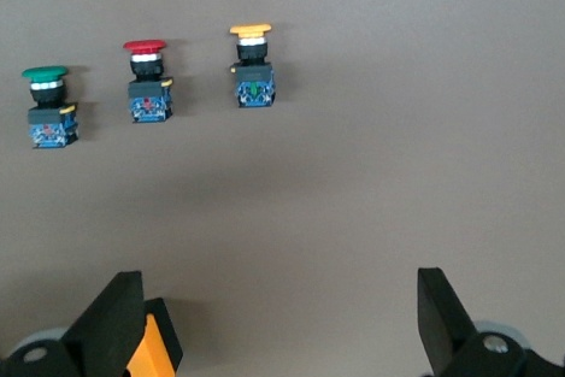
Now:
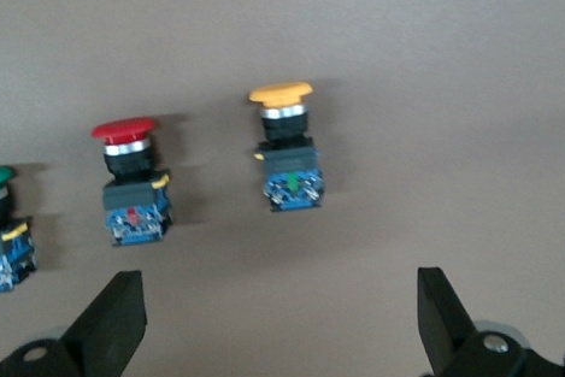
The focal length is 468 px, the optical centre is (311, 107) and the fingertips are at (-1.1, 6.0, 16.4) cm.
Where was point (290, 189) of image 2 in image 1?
[252, 93]
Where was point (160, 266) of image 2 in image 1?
[163, 141]
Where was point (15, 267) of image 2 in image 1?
[66, 133]
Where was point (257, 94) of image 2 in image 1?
[234, 28]
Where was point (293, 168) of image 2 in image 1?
[255, 79]
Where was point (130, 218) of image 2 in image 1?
[145, 105]
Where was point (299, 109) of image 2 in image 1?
[262, 40]
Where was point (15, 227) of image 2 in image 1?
[67, 106]
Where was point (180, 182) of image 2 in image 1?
[179, 86]
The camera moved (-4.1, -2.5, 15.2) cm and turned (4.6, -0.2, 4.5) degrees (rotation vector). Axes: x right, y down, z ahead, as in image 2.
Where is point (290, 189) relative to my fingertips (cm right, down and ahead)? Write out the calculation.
In image 1: (252, 93)
Lens distortion: small
With the camera's turn undone = (252, 93) rotated by (-4.6, 0.2, -4.5) degrees = (254, 135)
Parallax in y = 135 - 189 = -54 px
Pixels from centre = 135 - 107 = 28 px
Depth = (focal length × move down - pixels from centre × move ahead) / parallax = (468 × (-2.5) - 28 × 15.2) / (-54) = (-1170 - 425.6) / (-54) = -1595.6 / (-54) = 29.5 cm
Right of the camera = (x - centre x) × depth / focal length = (290 - 311) × 29.5 / 468 = -1.3 cm
Down from the camera = (y - centre y) × depth / focal length = (189 - 107) × 29.5 / 468 = 5.2 cm
Offset = (right, down, depth) - fingertips = (-1.3, 5.2, 29.5) - (-1.1, 6.0, 16.4) = (-0.2, -0.8, 13.1) cm
Between the fingers? no
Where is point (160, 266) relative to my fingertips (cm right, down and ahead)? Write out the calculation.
In image 1: (163, 141)
Lens distortion: small
With the camera's turn undone = (163, 141) rotated by (-4.6, 0.2, -4.5) degrees = (168, 191)
Parallax in y = 191 - 266 = -75 px
Pixels from centre = 191 - 107 = 84 px
Depth = (focal length × move down - pixels from centre × move ahead) / parallax = (468 × (-2.5) - 84 × 15.2) / (-75) = (-1170 - 1276.8) / (-75) = -2446.8 / (-75) = 32.6 cm
Right of the camera = (x - centre x) × depth / focal length = (160 - 311) × 32.6 / 468 = -10.5 cm
Down from the camera = (y - centre y) × depth / focal length = (266 - 107) × 32.6 / 468 = 11.1 cm
Offset = (right, down, depth) - fingertips = (-10.5, 11.1, 32.6) - (-1.1, 6.0, 16.4) = (-9.4, 5.1, 16.2) cm
Between the fingers? no
